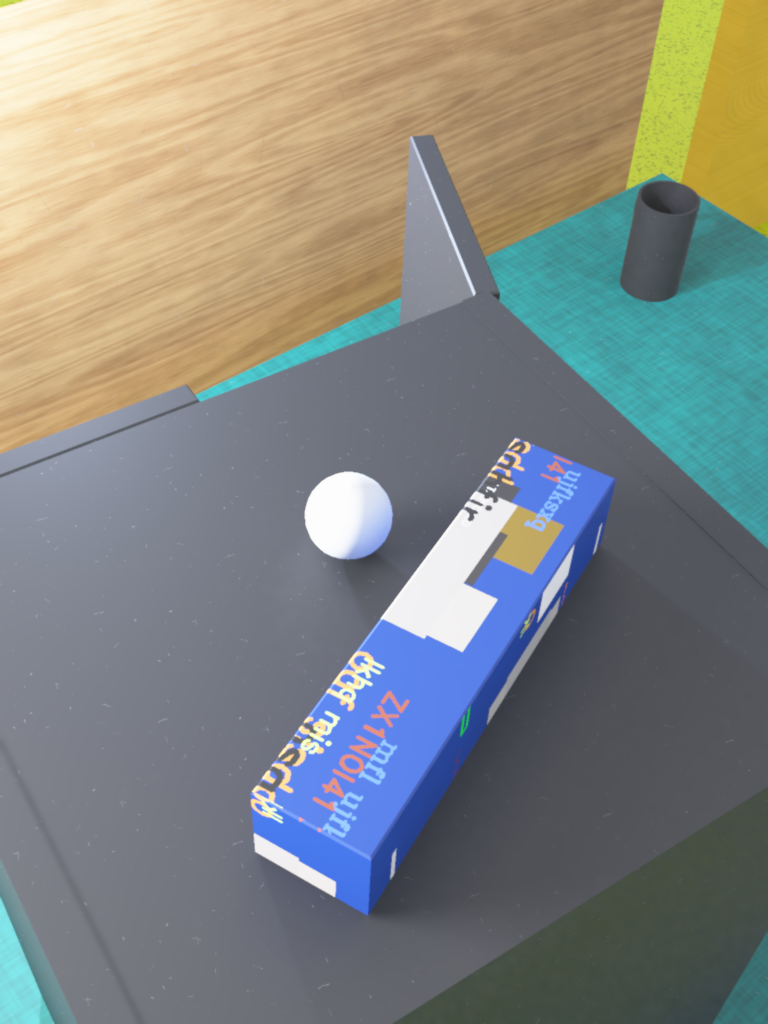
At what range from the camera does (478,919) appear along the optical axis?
422mm

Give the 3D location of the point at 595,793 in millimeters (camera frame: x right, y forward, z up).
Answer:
(76, 455, -101)

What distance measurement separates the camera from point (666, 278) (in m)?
1.411

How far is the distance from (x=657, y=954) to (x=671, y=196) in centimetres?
103.9

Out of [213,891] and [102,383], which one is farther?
[102,383]

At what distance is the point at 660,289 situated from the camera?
1.421 m

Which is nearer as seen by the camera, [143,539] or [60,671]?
[60,671]

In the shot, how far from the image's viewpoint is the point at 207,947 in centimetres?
41.2

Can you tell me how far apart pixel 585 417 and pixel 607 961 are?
238mm

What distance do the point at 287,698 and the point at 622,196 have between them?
1236 millimetres

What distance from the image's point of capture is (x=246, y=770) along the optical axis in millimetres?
457

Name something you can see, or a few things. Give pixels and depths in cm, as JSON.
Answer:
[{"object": "mug", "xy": [659, 240], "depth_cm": 137.4}, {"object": "box", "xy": [429, 677], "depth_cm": 43.8}]

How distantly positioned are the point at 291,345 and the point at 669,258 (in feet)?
1.417

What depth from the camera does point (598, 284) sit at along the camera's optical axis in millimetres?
1452

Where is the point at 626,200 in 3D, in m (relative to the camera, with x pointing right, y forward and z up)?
(0.300, 1.569, 0.386)

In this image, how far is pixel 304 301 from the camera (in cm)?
141.7

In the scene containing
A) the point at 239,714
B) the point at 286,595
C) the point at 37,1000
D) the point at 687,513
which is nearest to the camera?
the point at 239,714

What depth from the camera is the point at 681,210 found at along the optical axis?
1408mm
